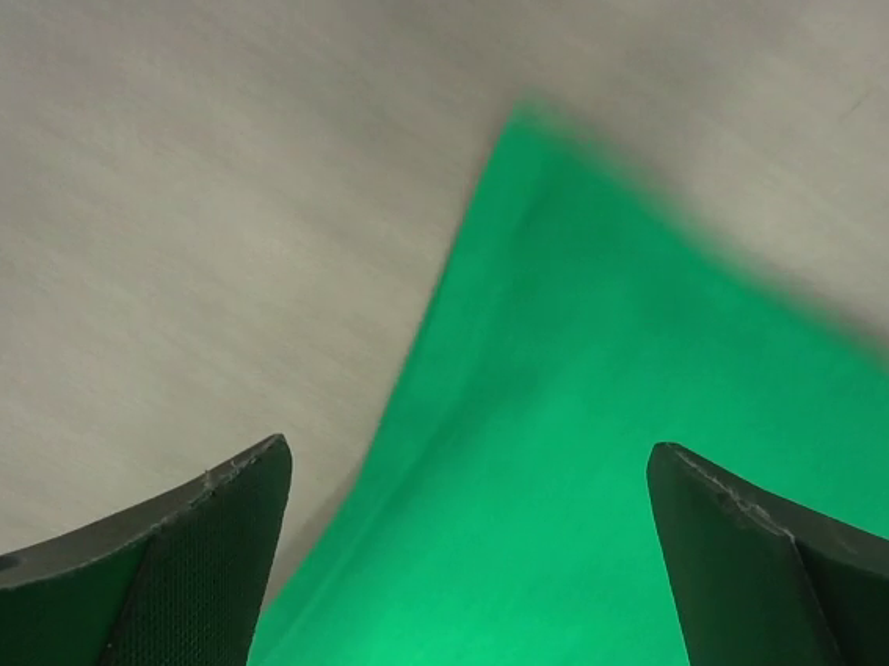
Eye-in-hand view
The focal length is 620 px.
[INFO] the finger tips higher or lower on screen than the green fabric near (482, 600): higher
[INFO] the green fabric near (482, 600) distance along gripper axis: 2.8 cm
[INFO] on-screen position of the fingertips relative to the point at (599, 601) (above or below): above
